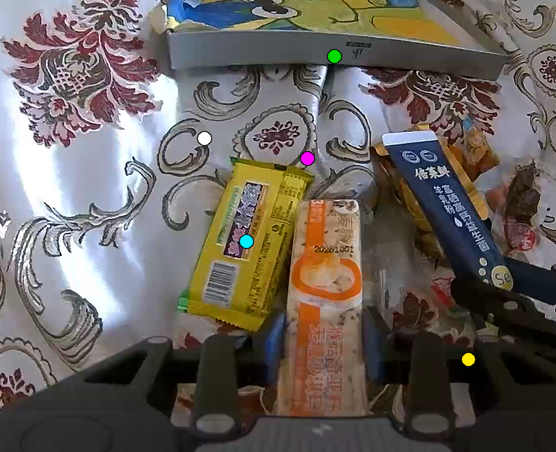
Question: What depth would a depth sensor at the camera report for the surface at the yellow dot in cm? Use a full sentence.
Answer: Looking through the camera, the surface at the yellow dot is about 8.3 cm away.

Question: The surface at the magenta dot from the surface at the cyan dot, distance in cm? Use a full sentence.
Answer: Between the surface at the magenta dot and the surface at the cyan dot, the distance is 7.4 cm.

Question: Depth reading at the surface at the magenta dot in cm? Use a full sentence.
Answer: The z-distance from the camera to the surface at the magenta dot is 25.1 cm.

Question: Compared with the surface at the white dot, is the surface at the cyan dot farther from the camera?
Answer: No

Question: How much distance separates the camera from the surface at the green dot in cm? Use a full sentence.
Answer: Measured from the camera, the surface at the green dot is 30.4 cm away.

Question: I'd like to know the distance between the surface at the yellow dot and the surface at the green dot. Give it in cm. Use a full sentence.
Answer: The real-world distance between the surface at the yellow dot and the surface at the green dot is approximately 29.1 cm.

